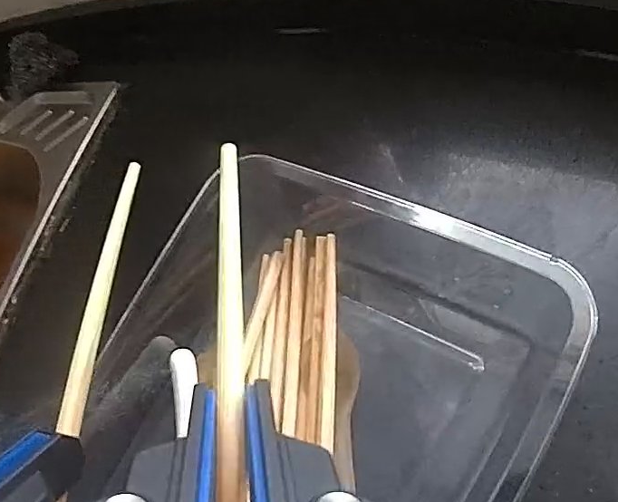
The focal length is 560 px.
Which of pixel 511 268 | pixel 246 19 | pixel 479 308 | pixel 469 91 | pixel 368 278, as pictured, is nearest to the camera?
pixel 511 268

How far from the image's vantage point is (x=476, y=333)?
0.856 ft

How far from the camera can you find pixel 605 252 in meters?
0.255

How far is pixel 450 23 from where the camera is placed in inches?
13.06

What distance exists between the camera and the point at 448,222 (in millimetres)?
241

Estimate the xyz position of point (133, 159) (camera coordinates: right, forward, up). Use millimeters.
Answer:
(-128, 393, 68)

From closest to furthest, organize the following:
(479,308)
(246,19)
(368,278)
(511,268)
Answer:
(511,268), (479,308), (368,278), (246,19)

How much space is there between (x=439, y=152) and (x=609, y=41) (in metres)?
0.134

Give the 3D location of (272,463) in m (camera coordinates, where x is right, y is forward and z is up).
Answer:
(-0.006, 0.091, -0.036)

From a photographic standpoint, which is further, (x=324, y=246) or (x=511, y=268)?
(x=324, y=246)

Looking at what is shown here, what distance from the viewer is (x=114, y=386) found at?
11.00 inches

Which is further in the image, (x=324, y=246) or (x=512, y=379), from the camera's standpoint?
(x=324, y=246)

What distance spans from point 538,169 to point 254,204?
15.9cm

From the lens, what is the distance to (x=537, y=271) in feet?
0.720

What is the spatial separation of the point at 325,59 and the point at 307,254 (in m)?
0.156

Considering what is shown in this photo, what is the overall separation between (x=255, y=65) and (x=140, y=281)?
17.7cm

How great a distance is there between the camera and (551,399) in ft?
0.676

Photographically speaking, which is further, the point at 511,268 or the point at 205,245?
the point at 205,245

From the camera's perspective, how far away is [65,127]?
0.437m

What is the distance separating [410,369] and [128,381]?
14.9 centimetres

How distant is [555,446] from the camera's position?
0.745ft

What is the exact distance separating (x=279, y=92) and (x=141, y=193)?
119 mm

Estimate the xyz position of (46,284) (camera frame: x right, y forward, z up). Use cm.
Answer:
(-18.9, 37.1, -2.4)
